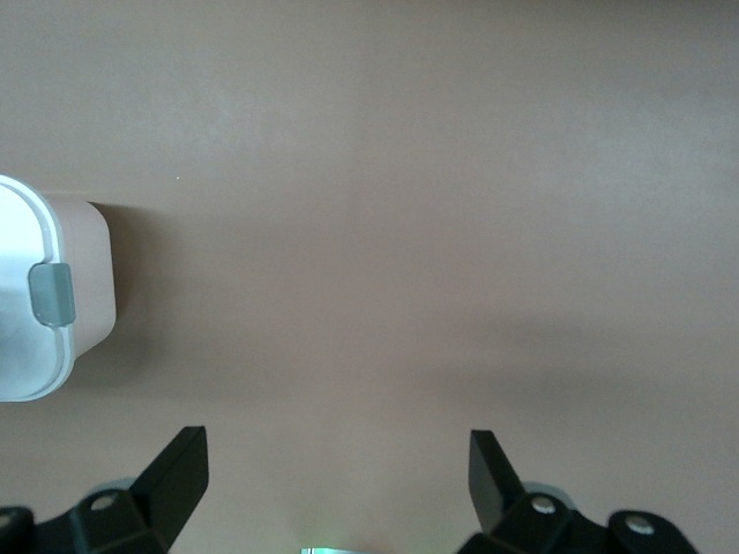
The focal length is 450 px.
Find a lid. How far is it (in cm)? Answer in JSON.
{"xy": [37, 302], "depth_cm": 43.8}
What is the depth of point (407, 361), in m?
0.618
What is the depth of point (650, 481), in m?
0.650
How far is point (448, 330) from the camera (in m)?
0.610
